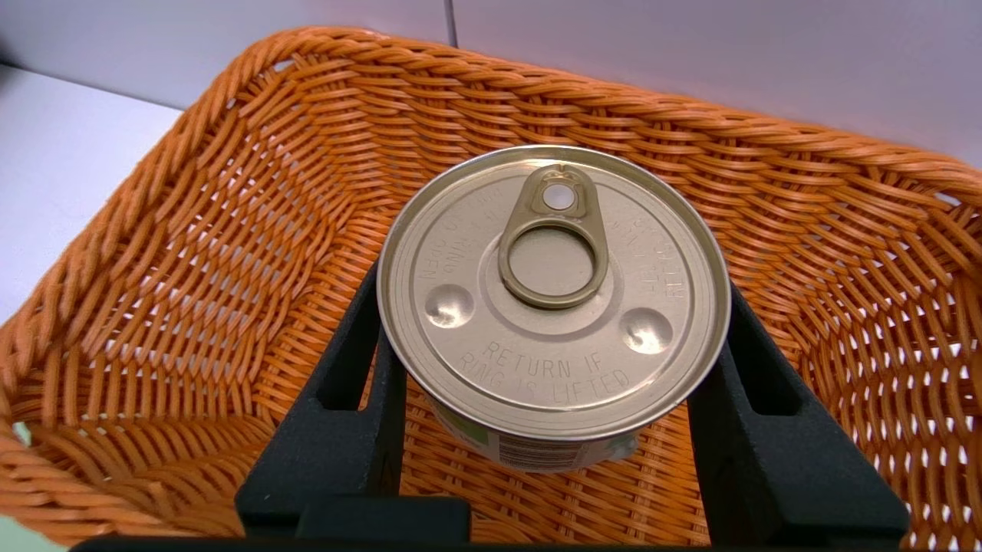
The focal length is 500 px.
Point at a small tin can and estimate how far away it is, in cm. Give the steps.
Pixel: (554, 284)
Endpoints: (430, 182), (666, 412)
Apparent span = √((666 − 430)² + (412 − 182)²) = 330 px
Actual span ≈ 6.5 cm
Distance from the camera = focal length × actual span ÷ apparent span = 500 × 6.5 ÷ 330 = 9.8 cm
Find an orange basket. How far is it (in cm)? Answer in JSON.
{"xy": [165, 336], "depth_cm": 18.2}
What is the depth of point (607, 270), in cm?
9.3
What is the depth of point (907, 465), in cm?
15.6
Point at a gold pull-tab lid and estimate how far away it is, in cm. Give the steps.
Pixel: (557, 204)
Endpoints: (502, 236), (604, 236)
Apparent span = 604 − 502 = 102 px
Actual span ≈ 2.0 cm
Distance from the camera = focal length × actual span ÷ apparent span = 500 × 2.0 ÷ 102 = 9.8 cm
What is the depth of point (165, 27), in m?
0.260
